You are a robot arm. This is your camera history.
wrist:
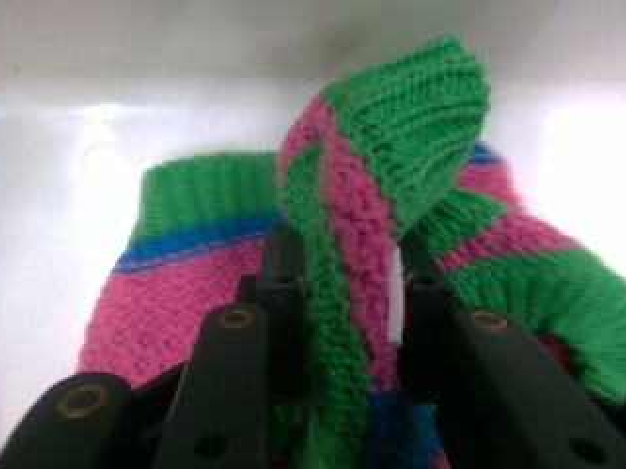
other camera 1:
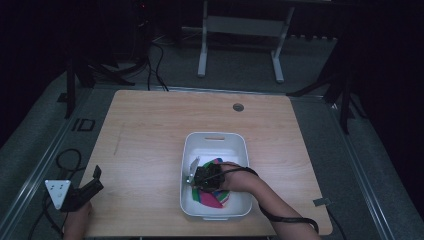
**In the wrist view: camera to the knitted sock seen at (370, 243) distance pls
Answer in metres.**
0.079 m

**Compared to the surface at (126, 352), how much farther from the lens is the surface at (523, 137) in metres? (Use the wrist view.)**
0.040 m

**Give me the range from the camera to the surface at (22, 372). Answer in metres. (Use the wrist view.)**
0.105 m

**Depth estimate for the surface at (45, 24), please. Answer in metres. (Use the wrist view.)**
0.080 m

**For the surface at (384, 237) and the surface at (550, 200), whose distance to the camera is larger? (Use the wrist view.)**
the surface at (550, 200)

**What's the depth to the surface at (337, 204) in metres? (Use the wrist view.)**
0.080 m

